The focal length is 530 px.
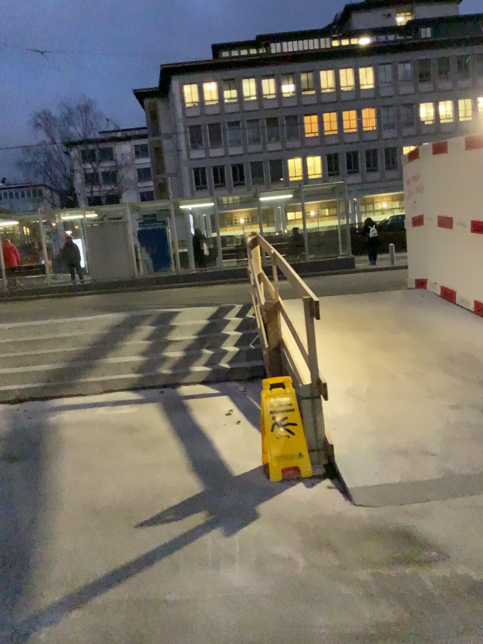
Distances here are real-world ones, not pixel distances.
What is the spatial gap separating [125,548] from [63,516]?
63cm

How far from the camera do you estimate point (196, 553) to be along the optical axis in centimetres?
264

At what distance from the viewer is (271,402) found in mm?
3561

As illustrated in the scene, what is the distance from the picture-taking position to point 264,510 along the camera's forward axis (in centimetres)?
302

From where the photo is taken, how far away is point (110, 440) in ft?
15.0

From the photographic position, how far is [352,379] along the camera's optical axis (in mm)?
4820

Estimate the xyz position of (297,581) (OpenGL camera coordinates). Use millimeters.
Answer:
(250, -1177, -2355)

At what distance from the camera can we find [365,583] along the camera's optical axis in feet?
7.52

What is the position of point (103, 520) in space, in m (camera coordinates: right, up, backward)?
(-0.79, -1.18, -3.06)

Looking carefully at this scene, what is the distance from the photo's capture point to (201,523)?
2.94m

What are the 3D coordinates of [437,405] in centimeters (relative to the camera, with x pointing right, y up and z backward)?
(151, -69, -409)

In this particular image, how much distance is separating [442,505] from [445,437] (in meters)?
0.81

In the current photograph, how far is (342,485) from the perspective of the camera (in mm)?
3156

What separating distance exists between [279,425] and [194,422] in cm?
162

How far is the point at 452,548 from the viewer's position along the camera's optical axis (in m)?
2.49

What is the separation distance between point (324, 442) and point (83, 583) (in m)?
1.64
